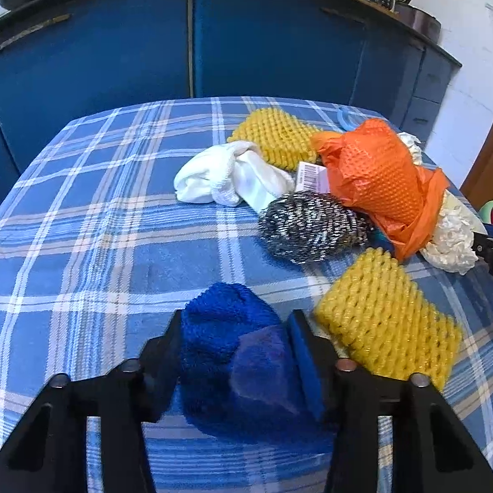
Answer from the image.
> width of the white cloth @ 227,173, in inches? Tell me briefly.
The white cloth @ 227,173 is roughly 1.8 in across.
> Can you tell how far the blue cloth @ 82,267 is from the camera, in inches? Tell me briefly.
The distance between the lens and the blue cloth @ 82,267 is 5.6 in.
